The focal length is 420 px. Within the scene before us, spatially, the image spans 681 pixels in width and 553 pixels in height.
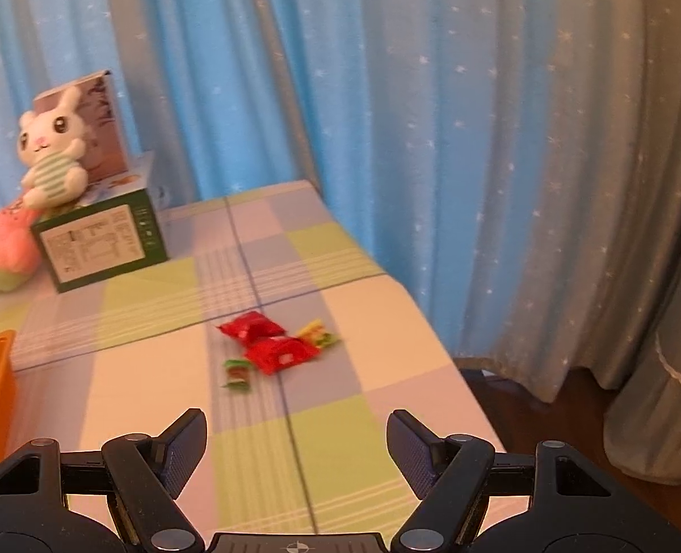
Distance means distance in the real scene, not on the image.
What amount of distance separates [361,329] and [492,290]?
78.2cm

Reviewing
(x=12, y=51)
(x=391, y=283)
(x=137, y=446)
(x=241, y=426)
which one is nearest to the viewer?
(x=137, y=446)

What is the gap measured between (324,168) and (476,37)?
0.446 m

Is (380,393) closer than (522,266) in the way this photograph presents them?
Yes

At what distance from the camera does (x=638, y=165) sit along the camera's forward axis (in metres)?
0.849

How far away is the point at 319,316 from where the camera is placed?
49.4 cm

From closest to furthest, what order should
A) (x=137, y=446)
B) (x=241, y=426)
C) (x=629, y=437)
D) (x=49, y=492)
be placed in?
(x=49, y=492), (x=137, y=446), (x=241, y=426), (x=629, y=437)

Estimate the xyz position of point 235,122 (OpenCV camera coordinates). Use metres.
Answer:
(-0.224, -0.345, 0.883)

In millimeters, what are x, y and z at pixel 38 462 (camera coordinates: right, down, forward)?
(-63, 38, 66)

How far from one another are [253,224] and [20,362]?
1.430 ft

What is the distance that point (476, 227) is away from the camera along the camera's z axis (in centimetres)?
103.4

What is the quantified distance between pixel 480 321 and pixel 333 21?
89.6 cm

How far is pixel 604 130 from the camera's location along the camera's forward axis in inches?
31.32

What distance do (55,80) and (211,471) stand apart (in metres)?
0.897

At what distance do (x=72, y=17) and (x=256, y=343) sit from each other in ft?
2.745

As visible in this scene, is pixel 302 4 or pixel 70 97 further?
pixel 302 4

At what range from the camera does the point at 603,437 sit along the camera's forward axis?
1.111 metres

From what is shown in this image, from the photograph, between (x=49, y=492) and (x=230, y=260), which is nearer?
(x=49, y=492)

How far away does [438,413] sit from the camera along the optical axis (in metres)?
0.367

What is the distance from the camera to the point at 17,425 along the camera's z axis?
0.362 meters

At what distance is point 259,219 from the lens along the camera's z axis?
0.727 metres

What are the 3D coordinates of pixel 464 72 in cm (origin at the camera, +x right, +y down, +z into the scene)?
(26.8, -43.2, 80.0)

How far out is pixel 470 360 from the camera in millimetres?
1309
